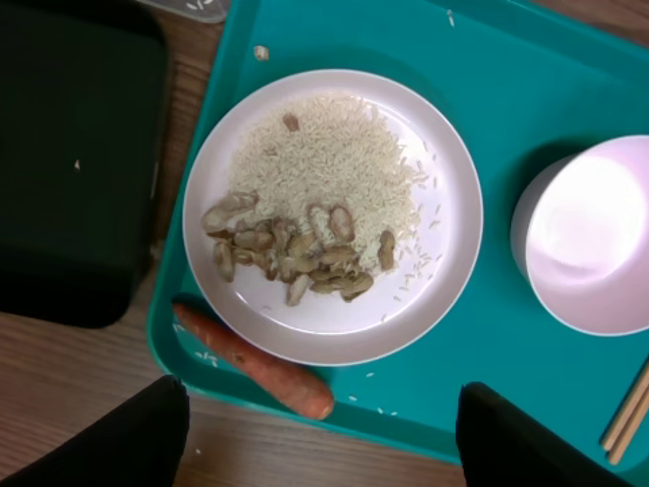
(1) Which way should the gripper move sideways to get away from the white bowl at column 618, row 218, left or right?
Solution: Left
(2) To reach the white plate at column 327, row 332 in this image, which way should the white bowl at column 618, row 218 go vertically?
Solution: Down
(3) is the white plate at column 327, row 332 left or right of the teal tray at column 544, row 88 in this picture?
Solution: Left
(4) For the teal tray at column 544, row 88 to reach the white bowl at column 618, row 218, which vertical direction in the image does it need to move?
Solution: Down
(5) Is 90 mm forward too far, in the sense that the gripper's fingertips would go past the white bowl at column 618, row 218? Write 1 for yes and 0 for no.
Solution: 0
